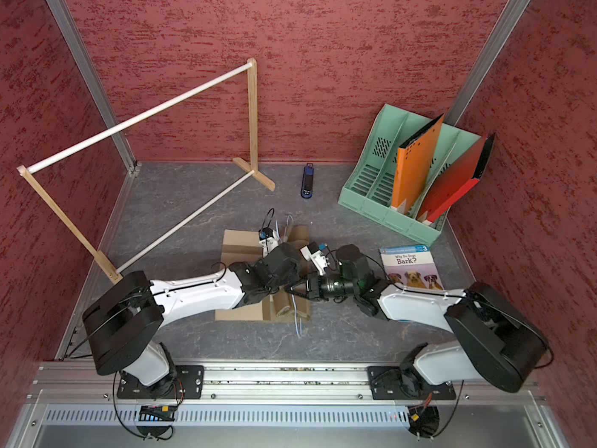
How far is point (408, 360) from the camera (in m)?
0.665
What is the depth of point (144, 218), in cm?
106.3
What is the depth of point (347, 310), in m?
0.874
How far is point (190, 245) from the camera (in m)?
1.001
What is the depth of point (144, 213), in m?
1.081
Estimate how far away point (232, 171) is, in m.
1.210
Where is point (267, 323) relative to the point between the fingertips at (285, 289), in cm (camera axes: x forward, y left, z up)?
3.3, 4.8, -10.3
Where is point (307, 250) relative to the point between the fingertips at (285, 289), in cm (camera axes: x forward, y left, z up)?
0.4, -5.9, 10.3
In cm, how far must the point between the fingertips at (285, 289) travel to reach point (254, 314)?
12.2
